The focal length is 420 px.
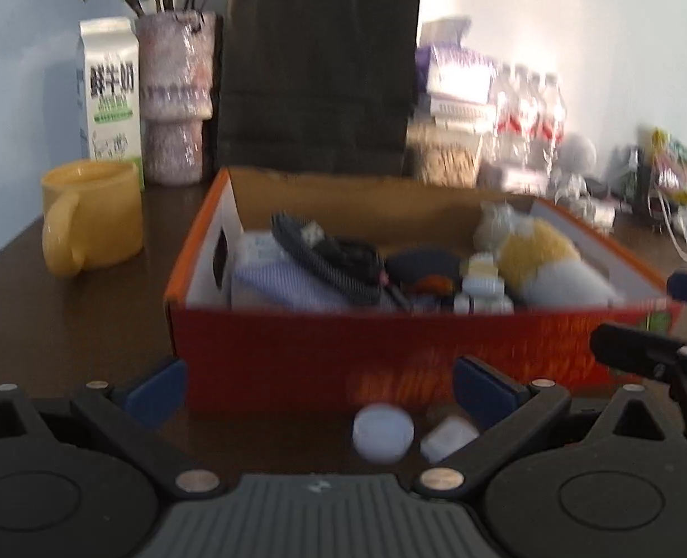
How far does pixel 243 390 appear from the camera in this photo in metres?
0.192

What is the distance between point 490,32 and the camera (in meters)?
0.583

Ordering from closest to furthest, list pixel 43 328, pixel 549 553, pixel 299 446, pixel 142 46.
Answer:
1. pixel 549 553
2. pixel 299 446
3. pixel 43 328
4. pixel 142 46

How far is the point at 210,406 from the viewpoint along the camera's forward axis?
198 millimetres

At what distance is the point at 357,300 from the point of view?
0.787 ft

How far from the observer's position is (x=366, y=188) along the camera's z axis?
0.385 meters

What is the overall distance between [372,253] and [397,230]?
5.68 inches

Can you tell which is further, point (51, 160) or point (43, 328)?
point (51, 160)

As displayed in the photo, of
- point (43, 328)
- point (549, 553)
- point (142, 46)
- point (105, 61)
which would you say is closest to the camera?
point (549, 553)

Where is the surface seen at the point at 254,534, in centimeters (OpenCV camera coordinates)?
(-1.1, 3.5, 4.8)

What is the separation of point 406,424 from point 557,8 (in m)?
0.764

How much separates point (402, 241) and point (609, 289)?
0.216 m

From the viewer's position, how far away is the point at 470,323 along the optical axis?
0.187 metres

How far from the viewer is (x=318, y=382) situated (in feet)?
0.637

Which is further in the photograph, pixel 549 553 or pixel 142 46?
pixel 142 46

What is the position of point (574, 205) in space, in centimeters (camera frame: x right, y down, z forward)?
(38.1, -11.5, 60.4)

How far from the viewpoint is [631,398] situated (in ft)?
0.262

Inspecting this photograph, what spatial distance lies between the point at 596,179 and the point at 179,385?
2.810ft

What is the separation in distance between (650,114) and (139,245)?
0.993 metres

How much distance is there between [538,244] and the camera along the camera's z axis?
267 millimetres

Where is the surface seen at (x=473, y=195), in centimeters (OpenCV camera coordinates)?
(13.3, -8.3, 40.3)

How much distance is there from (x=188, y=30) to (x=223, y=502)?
0.539 meters

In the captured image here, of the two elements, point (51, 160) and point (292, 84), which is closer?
point (292, 84)
